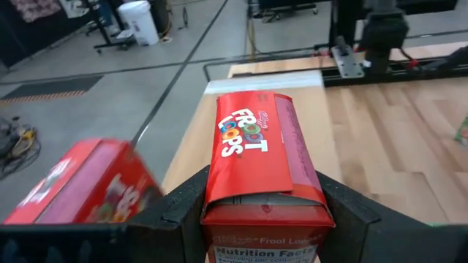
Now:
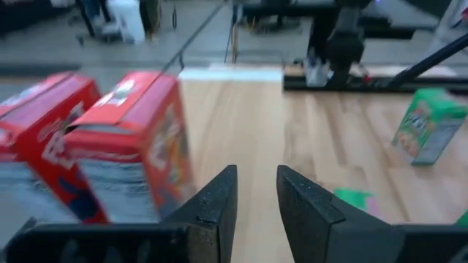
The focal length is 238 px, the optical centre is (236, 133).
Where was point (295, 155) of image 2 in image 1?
[341, 164]
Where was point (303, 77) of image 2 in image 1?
[336, 69]
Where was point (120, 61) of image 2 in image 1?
[137, 66]
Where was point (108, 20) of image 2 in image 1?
[122, 26]
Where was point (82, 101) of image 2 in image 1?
[118, 173]
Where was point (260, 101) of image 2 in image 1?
[303, 113]
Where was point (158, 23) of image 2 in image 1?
[169, 22]
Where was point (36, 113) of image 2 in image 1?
[69, 211]
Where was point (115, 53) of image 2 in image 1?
[132, 58]
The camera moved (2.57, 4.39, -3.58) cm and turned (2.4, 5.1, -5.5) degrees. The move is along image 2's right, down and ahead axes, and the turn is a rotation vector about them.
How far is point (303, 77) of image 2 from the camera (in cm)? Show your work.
In image 1: (336, 69)
Lens distortion: small
With the camera's turn undone = (336, 69) rotated by (-2.4, -5.1, 5.5) degrees = (316, 90)
Disparity in x = 316 - 303 = 13 px
Pixels from centre = 316 - 236 = 80 px
Depth = (focal length × move right - pixels from centre × move ahead) / disparity = (238 × 2.57 - 80 × (-3.58)) / 13 = (611.66 - (-286.4)) / 13 = 898.06 / 13 = 69.1 cm
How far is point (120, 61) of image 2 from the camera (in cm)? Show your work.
In image 1: (137, 66)
Lens distortion: small
With the camera's turn undone = (137, 66) rotated by (-2.4, -5.1, 5.5) degrees = (119, 64)
Disparity in y = 64 - 61 = 3 px, too small to triangulate
Estimated depth ≈ 314.7 cm
